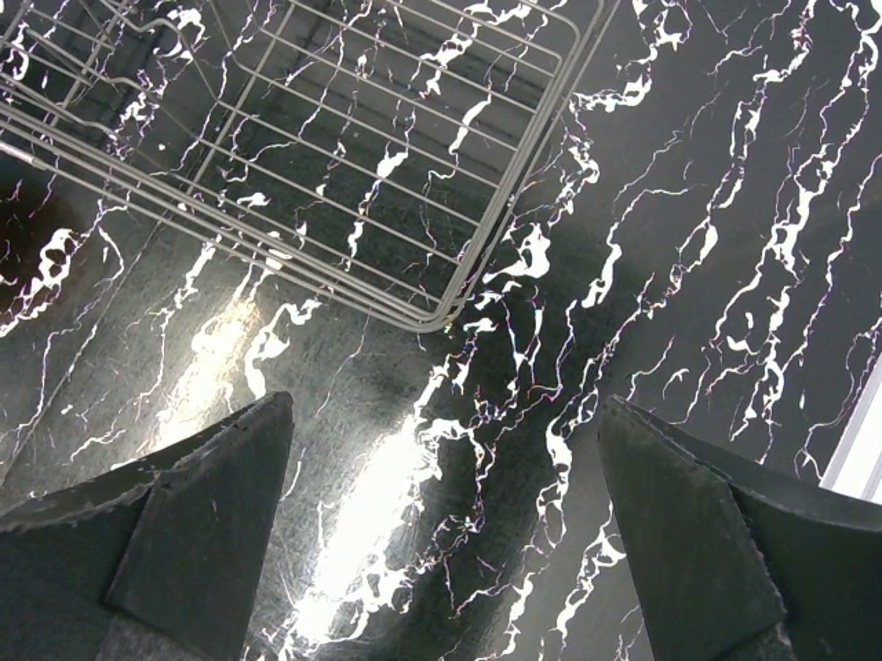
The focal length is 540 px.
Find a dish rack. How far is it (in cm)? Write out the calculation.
Pixel: (350, 143)
Edges: (32, 165), (534, 165)
Size in pixels = 534 - 32 = 502 px
True size ≈ 37.1 cm
Depth = focal length · true size / size in pixels = 540 · 37.1 / 502 = 39.9 cm
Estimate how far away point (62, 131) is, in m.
0.397
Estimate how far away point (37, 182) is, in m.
0.393
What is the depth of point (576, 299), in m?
0.391
